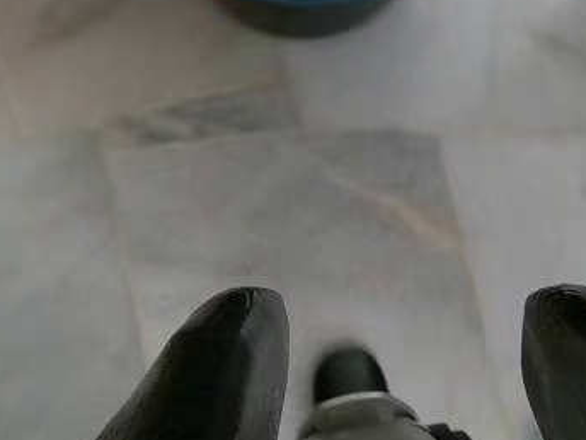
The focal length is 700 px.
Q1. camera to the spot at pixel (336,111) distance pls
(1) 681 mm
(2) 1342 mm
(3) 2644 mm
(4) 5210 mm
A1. (1) 681 mm

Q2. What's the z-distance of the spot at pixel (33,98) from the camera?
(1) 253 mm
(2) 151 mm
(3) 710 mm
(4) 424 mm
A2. (3) 710 mm

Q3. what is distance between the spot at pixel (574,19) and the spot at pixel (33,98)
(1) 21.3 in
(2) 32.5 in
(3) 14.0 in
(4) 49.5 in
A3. (1) 21.3 in

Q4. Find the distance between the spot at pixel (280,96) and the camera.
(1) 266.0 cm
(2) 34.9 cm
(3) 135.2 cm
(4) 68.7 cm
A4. (4) 68.7 cm

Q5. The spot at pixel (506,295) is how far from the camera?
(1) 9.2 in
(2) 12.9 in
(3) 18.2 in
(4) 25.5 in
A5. (4) 25.5 in

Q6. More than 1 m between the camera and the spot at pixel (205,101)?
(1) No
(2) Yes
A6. (1) No

